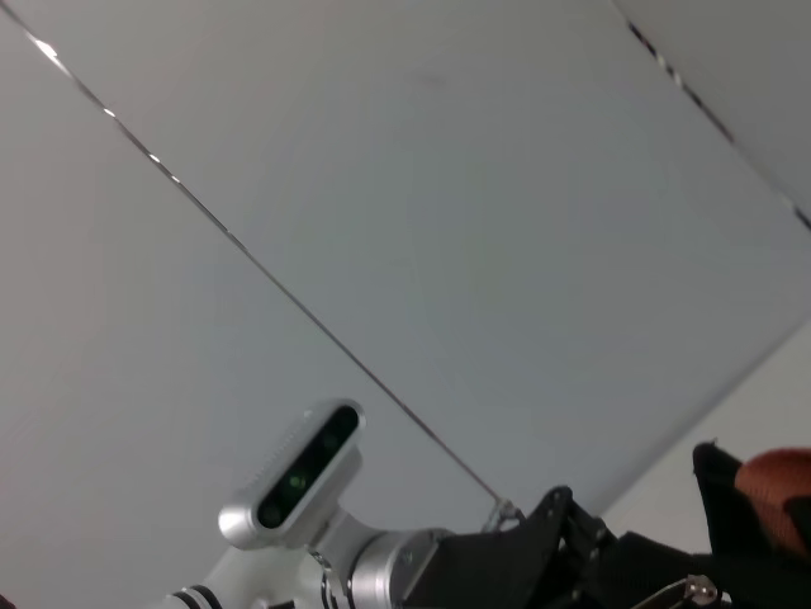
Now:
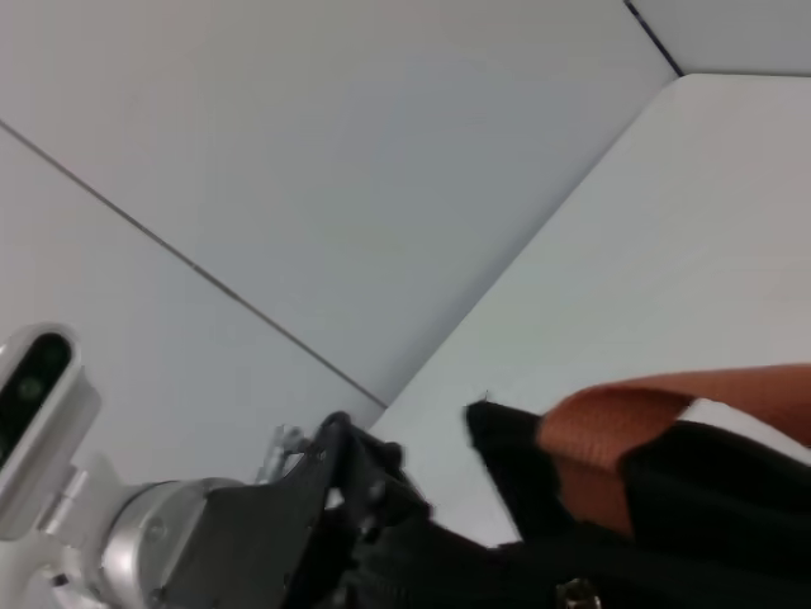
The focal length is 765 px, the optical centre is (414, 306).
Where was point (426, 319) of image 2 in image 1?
[604, 481]
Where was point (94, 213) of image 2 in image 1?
[337, 356]
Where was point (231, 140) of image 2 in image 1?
[448, 307]
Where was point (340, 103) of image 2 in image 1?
[539, 283]
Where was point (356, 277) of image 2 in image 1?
[541, 433]
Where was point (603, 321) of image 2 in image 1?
hidden
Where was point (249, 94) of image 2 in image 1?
[466, 272]
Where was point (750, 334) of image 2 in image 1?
out of view
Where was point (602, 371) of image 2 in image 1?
hidden
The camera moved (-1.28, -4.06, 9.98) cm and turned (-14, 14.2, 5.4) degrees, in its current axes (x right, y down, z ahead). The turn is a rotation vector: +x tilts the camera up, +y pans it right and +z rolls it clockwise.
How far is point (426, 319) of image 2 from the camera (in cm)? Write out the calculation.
Match in image 1: (604, 481)
Lens distortion: small
With the camera's turn undone = (604, 481) rotated by (14, -14.2, -5.4) degrees = (414, 279)
Parallax in y = 279 - 319 = -40 px
Pixels from centre = 279 - 306 = -27 px
Depth = (focal length · move down - pixels from centre · move ahead) / parallax = (765 · (-4.06) - (-27) · 9.98) / (-40) = (-3105.9 - (-269.46)) / (-40) = -2836.44 / (-40) = 70.9 cm
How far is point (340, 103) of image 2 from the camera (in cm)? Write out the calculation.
Match in image 1: (539, 283)
Lens distortion: small
With the camera's turn undone = (539, 283) rotated by (14, -14.2, -5.4) degrees = (337, 88)
Parallax in y = 88 - 103 = -15 px
Pixels from centre = 88 - 306 = -218 px
Depth = (focal length · move down - pixels from centre · move ahead) / parallax = (765 · (-4.06) - (-218) · 9.98) / (-15) = (-3105.9 - (-2175.64)) / (-15) = -930.26 / (-15) = 62.0 cm
